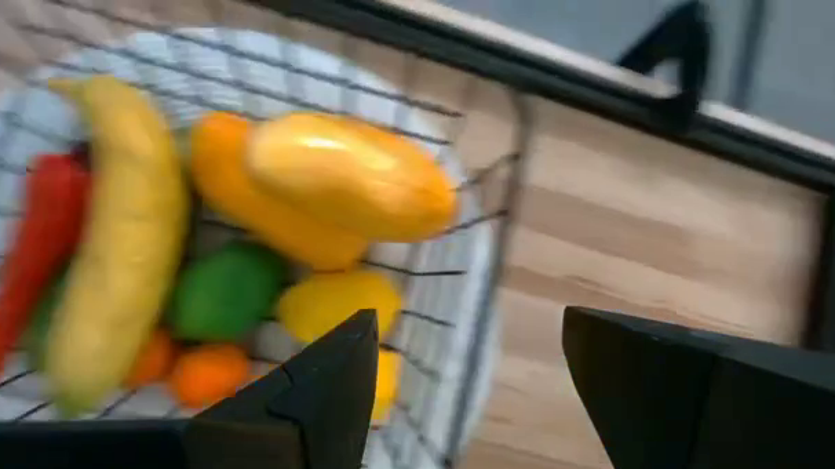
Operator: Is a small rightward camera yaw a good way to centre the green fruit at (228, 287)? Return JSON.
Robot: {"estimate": "no"}
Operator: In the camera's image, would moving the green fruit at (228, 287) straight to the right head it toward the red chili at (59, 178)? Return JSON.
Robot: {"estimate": "no"}
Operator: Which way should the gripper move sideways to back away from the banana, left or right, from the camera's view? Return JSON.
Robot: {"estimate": "right"}
